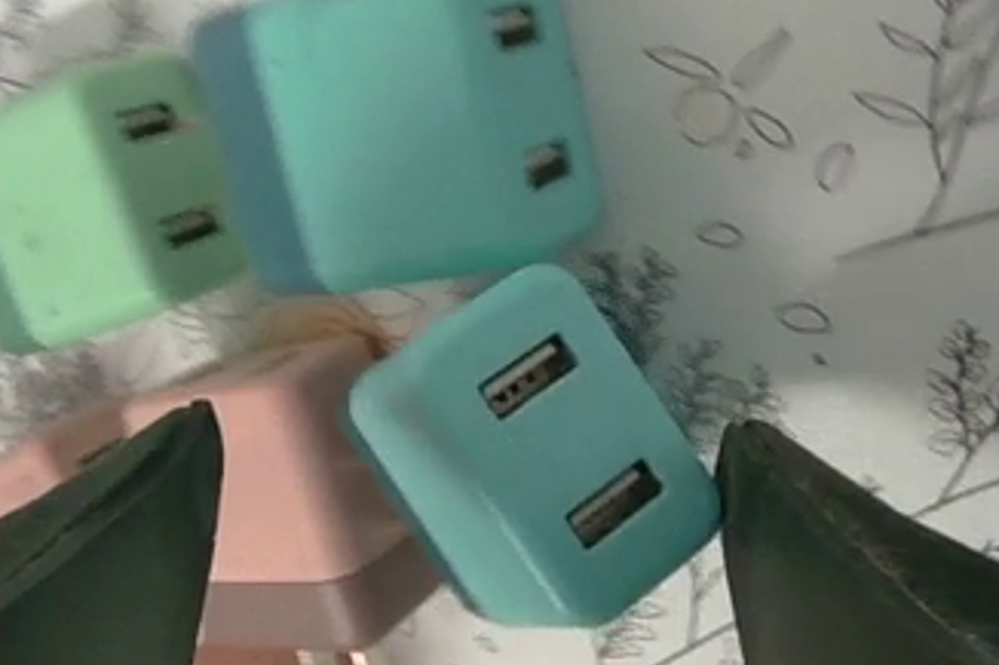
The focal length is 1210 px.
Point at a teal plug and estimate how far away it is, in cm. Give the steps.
Position in the image: (531, 445)
Opposite edges: (441, 322), (630, 605)
Span in pixels = √((630 − 441)² + (605 − 322)²) = 340 px
Real span ≈ 4.0 cm
Depth = focal length × real span ÷ span in pixels = 1210 × 4.0 ÷ 340 = 14.2 cm
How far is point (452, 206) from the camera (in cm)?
15.0
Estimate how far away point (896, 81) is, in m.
0.14
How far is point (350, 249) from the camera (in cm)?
15.8
